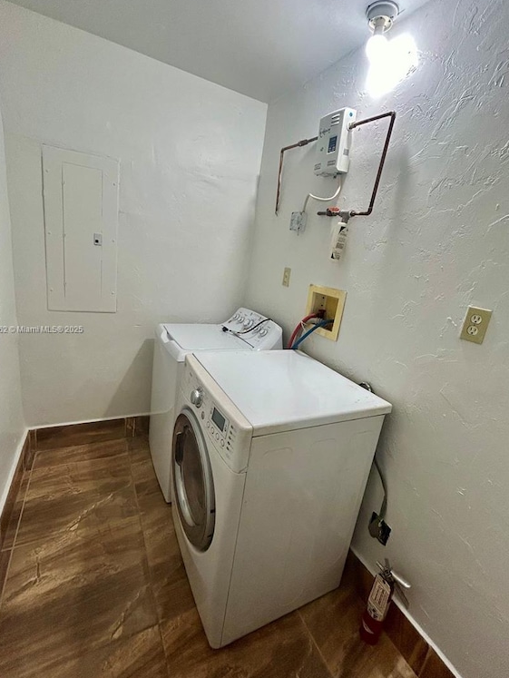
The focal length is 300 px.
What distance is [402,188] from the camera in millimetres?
1092

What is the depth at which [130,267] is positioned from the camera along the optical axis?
1.77m

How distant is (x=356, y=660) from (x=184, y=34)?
102 inches

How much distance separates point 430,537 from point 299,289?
116cm

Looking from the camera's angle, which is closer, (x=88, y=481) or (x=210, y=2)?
(x=210, y=2)

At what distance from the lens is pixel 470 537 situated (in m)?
0.92

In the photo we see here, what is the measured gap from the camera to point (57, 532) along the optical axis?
1.37 m

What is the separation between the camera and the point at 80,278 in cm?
167

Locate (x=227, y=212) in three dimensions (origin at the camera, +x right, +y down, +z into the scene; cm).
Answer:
(-18, -83, 194)

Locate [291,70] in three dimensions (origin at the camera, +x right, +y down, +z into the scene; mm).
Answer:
(189, -1368, 1487)

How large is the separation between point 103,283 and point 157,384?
66 cm

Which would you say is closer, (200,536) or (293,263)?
(200,536)

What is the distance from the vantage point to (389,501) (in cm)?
117

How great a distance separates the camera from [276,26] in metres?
1.21

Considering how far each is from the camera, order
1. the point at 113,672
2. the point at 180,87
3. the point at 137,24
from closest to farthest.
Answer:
the point at 113,672 < the point at 137,24 < the point at 180,87

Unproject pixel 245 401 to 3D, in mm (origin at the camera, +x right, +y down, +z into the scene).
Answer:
(-28, 192, 942)

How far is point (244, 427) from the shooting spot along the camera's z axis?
814 mm

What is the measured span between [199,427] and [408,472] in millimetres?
765

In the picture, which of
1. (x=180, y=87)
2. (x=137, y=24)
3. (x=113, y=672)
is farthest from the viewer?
(x=180, y=87)

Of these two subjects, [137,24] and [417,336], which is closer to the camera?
[417,336]

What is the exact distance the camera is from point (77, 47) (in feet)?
4.56

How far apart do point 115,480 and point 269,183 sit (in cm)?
197

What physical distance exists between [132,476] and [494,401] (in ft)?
5.71
